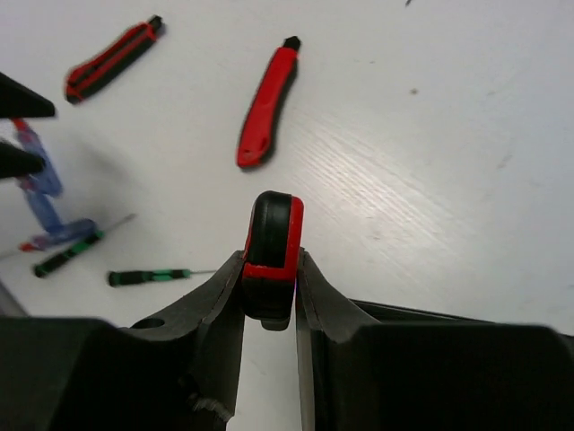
nearer of the spot at x=283, y=226 and the spot at x=282, y=20 ... spot at x=283, y=226
depth reading for the red-and-black knife near x=273, y=235 (cm) ... 11
foreground pick, the spot at x=195, y=260 vs the spot at x=445, y=299 ... spot at x=445, y=299
farther from viewpoint the spot at x=291, y=57 vs the spot at x=519, y=191 ... spot at x=291, y=57
distance from the spot at x=291, y=57 to the red-and-black knife near x=273, y=235 (cm) ... 32
camera range to the spot at x=19, y=142 (cm) ... 46
the spot at x=283, y=226–the spot at x=195, y=260 distance (cm) ... 30
Euclidean the spot at x=282, y=20–the spot at x=445, y=299 (cm) ... 35
